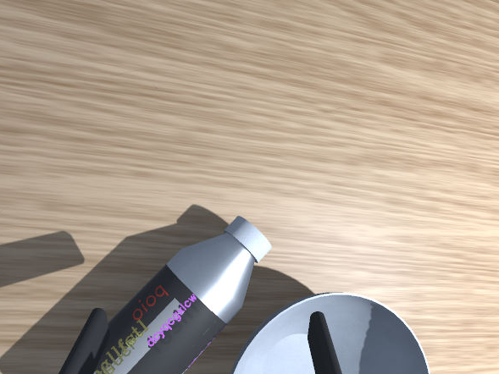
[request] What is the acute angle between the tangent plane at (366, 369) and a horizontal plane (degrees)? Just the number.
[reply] 47
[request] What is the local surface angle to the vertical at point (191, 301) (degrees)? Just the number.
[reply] 78
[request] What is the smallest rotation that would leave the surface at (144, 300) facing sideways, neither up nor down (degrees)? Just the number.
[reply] 30
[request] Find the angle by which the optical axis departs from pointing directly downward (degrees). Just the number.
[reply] 17
